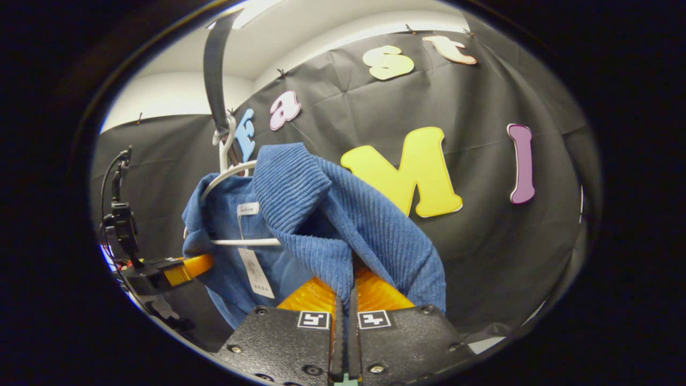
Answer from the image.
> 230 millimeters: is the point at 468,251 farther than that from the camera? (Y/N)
Y
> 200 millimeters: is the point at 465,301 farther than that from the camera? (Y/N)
Y
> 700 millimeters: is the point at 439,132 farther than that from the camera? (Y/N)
N
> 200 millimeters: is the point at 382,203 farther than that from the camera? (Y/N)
N
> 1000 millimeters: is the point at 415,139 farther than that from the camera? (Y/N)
N
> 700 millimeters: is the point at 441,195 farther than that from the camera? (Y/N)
N
